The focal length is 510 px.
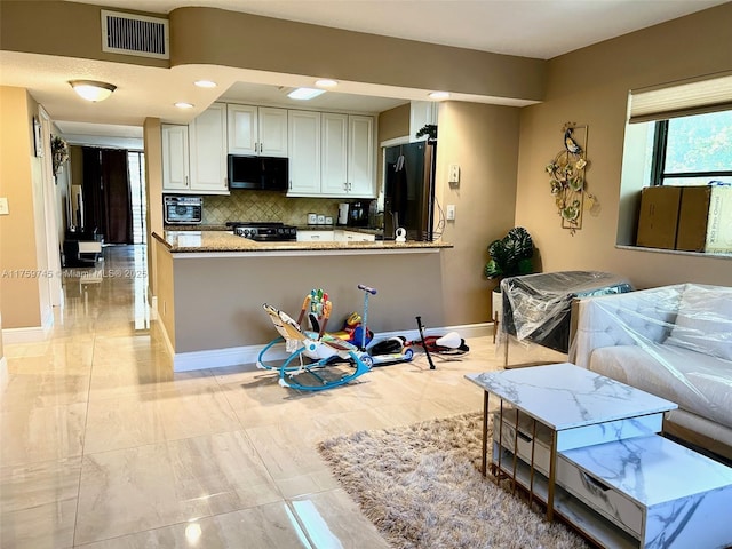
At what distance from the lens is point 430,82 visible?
3.91 meters

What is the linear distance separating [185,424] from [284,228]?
386 cm

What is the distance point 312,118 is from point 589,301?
15.0 feet

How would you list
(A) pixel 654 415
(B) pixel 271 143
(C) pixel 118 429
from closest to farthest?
1. (A) pixel 654 415
2. (C) pixel 118 429
3. (B) pixel 271 143

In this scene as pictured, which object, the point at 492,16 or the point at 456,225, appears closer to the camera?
the point at 492,16

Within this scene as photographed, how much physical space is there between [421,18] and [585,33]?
1223mm

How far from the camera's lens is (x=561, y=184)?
420 cm

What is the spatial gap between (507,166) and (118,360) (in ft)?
11.9

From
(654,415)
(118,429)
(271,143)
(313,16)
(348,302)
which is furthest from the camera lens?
(271,143)

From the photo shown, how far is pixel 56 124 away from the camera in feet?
24.7

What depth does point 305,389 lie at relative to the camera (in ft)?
10.8

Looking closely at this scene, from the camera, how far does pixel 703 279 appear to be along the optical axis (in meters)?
3.18

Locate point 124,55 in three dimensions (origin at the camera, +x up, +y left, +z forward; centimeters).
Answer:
(136, 150, 319)

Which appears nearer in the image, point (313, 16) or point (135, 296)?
point (313, 16)

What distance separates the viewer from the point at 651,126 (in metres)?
3.66

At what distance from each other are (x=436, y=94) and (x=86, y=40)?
2.46 m

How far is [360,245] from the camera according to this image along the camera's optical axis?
409cm

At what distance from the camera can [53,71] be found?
3.46 meters

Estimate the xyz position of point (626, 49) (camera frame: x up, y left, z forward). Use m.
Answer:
(1.58, -1.83, 3.62)

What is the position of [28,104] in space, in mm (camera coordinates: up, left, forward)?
(1373, 2731, 4156)

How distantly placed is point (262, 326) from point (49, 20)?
2340mm

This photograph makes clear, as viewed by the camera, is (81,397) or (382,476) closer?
(382,476)

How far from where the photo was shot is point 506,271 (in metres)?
4.55
